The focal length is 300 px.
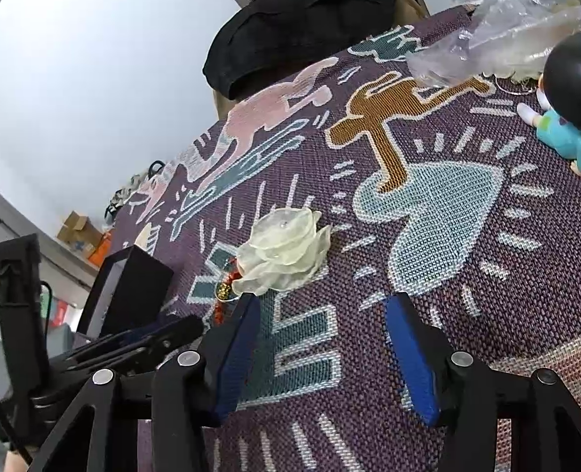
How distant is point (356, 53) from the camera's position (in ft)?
1.228

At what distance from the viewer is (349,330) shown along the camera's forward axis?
6.88 inches

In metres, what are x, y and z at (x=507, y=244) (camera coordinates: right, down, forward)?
(0.122, 0.006, 0.140)

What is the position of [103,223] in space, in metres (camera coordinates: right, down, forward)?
(-1.637, -0.089, 2.294)

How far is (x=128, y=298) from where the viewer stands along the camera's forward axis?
28.6 centimetres

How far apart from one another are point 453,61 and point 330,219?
0.574ft

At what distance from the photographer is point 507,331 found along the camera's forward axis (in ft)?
0.381

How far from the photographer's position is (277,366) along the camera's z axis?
190 millimetres

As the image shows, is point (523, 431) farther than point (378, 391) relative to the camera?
No

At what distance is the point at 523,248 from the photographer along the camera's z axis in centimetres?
13.2

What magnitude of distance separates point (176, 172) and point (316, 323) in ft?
1.472

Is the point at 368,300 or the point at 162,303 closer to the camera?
the point at 368,300

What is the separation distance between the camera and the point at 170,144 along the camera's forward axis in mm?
1831

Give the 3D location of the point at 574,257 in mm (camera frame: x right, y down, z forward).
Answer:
(148, 14, 108)

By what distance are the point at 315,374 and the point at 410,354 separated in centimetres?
9.8

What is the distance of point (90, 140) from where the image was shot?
1713 millimetres

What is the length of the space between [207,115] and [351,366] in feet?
6.033

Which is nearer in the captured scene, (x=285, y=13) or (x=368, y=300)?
(x=368, y=300)

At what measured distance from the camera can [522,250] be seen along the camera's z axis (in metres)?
0.132

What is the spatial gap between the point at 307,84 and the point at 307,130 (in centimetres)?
12.6

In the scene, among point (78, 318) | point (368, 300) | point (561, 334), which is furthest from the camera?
point (78, 318)

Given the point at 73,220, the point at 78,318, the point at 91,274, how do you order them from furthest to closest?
1. the point at 78,318
2. the point at 91,274
3. the point at 73,220

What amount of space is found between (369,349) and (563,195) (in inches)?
5.99
